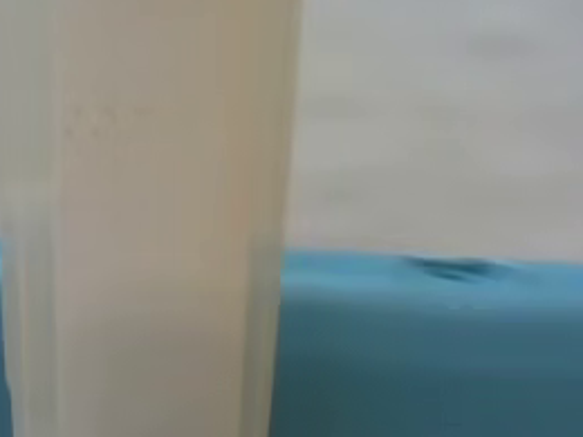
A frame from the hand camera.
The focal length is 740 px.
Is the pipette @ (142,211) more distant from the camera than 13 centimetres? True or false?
false
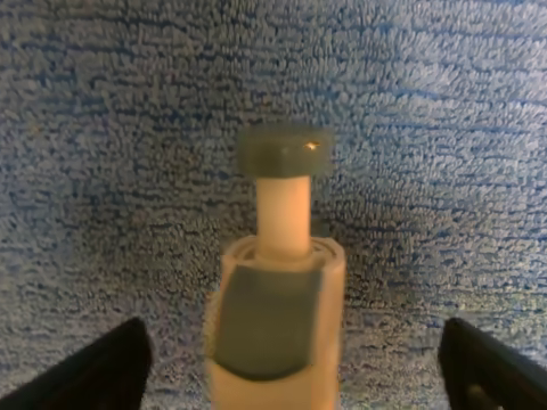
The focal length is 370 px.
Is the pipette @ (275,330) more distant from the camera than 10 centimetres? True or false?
false
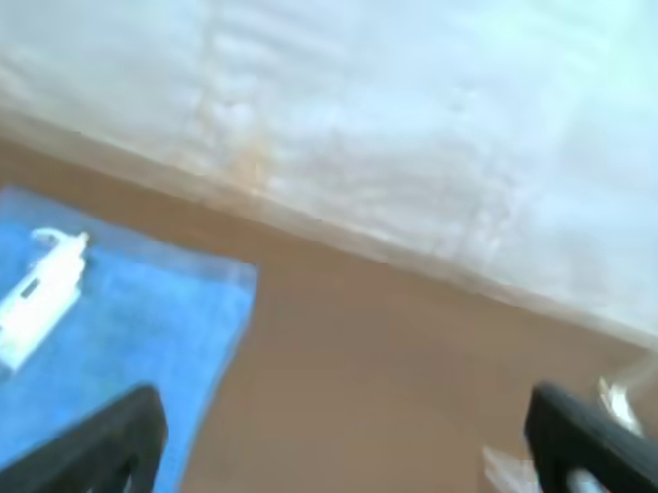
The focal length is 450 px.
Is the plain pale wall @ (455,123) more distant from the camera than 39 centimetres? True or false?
true
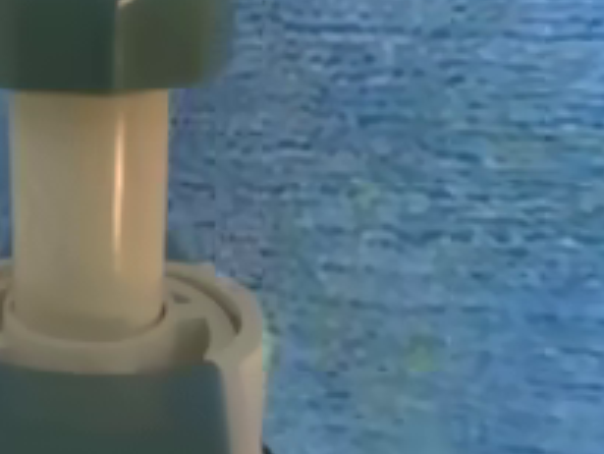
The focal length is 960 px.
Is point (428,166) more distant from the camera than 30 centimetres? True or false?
false
